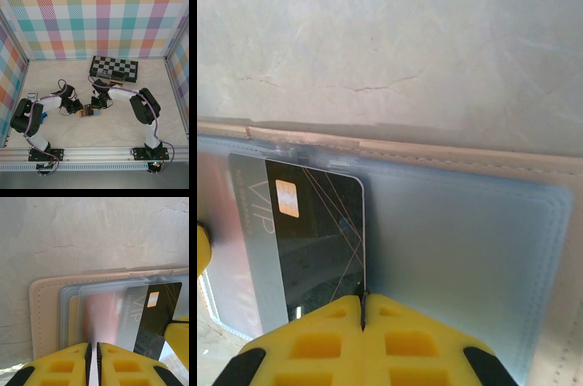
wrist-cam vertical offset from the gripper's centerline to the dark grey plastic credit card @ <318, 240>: 1.3 centimetres up
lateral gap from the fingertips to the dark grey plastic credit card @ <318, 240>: 1.5 centimetres left
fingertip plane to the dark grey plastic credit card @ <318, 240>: 1.9 centimetres
